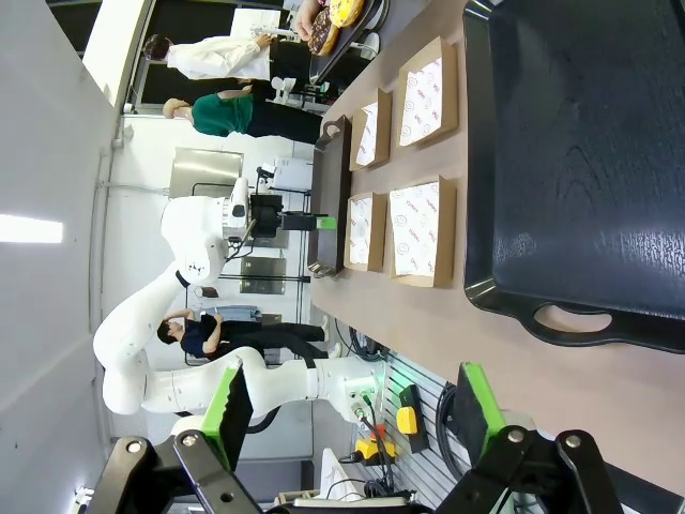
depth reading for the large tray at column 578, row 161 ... 0.29m
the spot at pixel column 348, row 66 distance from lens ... 2.37m
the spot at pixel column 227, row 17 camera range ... 3.87m
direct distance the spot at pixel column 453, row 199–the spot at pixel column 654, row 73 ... 0.30m
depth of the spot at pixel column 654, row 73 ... 0.20m
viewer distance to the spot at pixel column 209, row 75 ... 2.03m
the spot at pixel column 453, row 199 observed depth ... 0.48m
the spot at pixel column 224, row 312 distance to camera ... 4.07m
